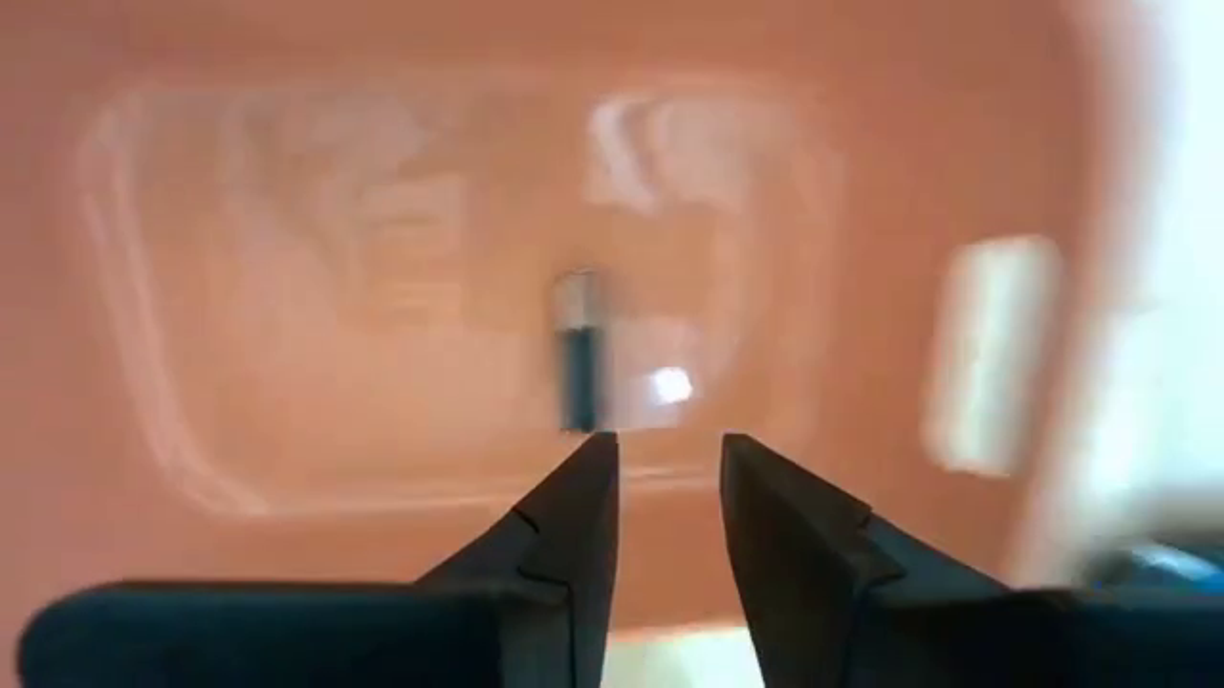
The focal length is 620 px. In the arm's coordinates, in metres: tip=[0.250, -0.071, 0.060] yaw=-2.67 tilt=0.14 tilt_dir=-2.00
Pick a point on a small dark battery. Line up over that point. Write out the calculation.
Small dark battery: at (580, 308)
Spot straight below the gripper: (627, 348)
Gap right in the image: about -0.013 m
Gap up in the image: about 0.011 m
Image right, in the arm's axes = (cos(yaw), sin(yaw)) = (cos(-2.67), sin(-2.67)) = (-0.891, -0.454)
Image up, in the arm's axes = (-sin(yaw), cos(yaw)) = (0.454, -0.891)
Move = gap right * image right + gap up * image up = -0.013 * (-0.891, -0.454) + 0.011 * (0.454, -0.891) = (0.017, -0.004) m
Goal = tip + move = (0.250, -0.071) + (0.017, -0.004) = (0.267, -0.075) m
Distance to move = sqrt(0.017^2 + (-0.004)^2) = 0.017 m
Lined up before the move (within 0.02 m)? 0.017 < 0.02, so yes
